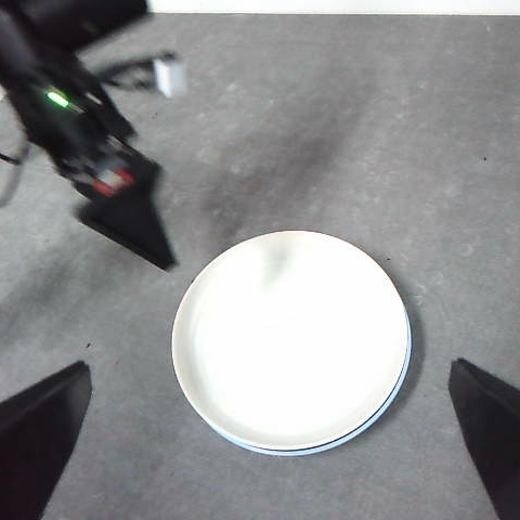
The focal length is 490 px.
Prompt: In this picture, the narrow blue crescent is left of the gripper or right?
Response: right

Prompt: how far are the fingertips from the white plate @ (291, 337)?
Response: 0.324 m

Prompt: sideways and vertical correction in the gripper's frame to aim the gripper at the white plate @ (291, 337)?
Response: right: 0.020 m, down: 0.156 m

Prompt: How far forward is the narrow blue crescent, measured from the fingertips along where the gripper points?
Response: 0.223 m

